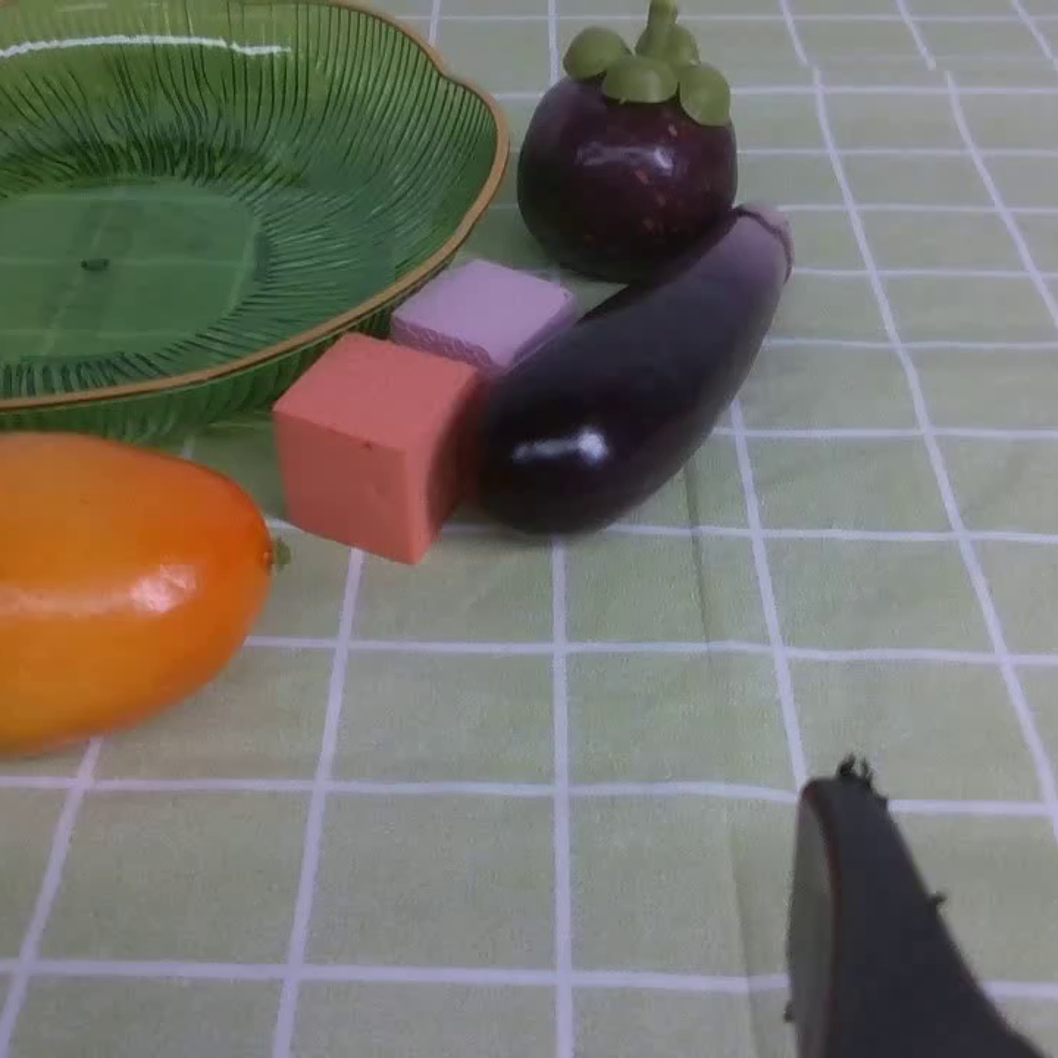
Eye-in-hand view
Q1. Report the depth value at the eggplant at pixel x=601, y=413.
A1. 11.4 inches.

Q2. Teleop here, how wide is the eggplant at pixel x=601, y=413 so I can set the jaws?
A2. 1.6 inches.

